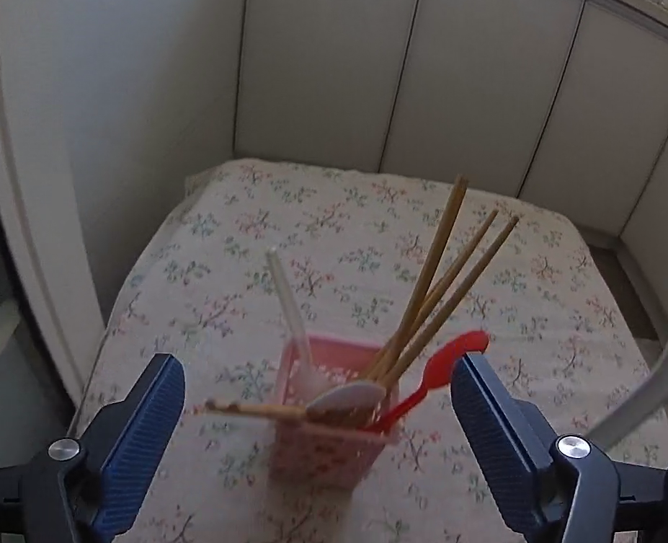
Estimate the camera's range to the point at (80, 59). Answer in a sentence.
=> Along the camera's viewing axis, the point at (80, 59) is 39.0 centimeters out.
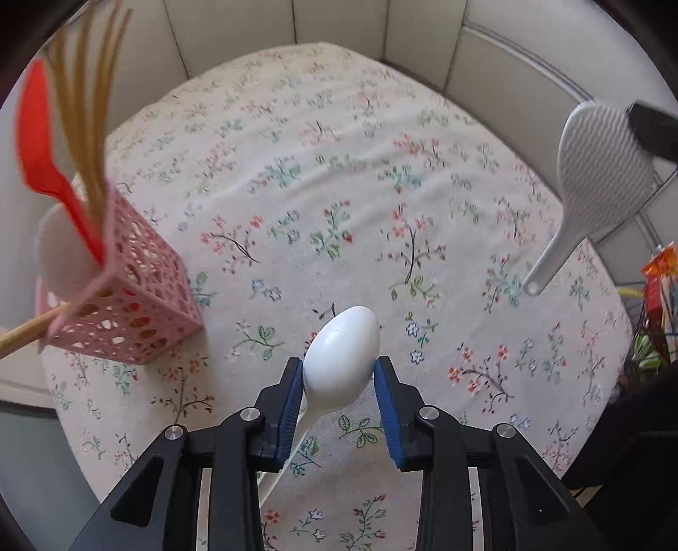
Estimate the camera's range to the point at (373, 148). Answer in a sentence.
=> Along the camera's viewing axis, the point at (373, 148) is 22.6 centimeters out.
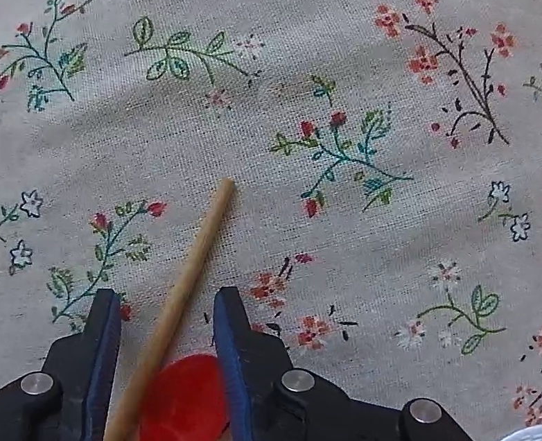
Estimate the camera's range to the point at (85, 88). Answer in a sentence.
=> Along the camera's viewing axis, the point at (85, 88) is 12.7 centimeters out.
